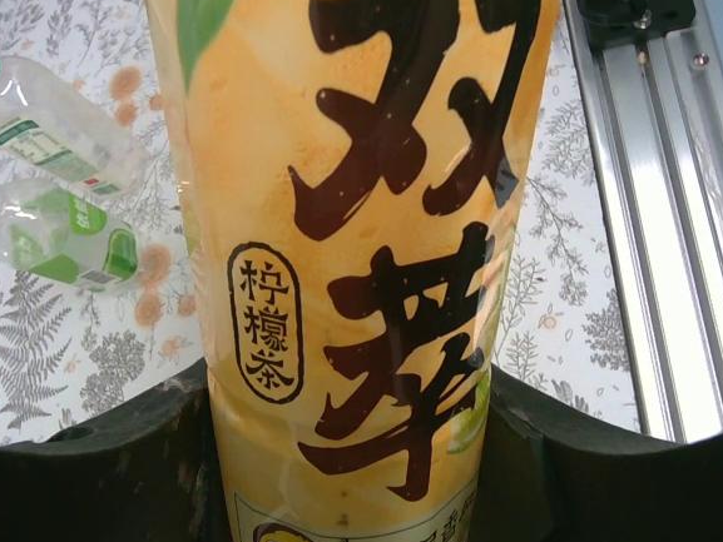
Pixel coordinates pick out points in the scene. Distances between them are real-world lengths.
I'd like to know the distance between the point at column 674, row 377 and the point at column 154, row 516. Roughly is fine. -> 330mm
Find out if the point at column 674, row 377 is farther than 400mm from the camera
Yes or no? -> No
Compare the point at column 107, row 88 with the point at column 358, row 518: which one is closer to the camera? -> The point at column 358, row 518
